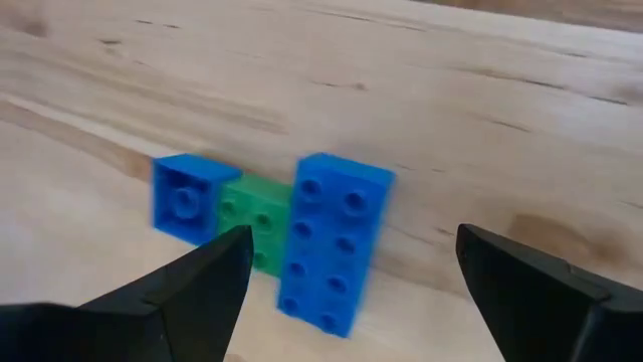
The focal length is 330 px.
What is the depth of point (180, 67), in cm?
14.9
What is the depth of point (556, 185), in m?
0.105
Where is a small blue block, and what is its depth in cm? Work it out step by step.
Pixel: (343, 186)
Endpoints: (288, 232), (371, 255)
Apparent span = sqrt((371 - 288)**2 + (255 - 232)**2) = 86 px
Actual span ~ 3.0 cm
Distance = focal length * actual span / apparent span = 330 * 3.0 / 86 = 11.5 cm
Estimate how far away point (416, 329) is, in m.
0.134
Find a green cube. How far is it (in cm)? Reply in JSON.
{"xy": [255, 197], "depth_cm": 12.5}
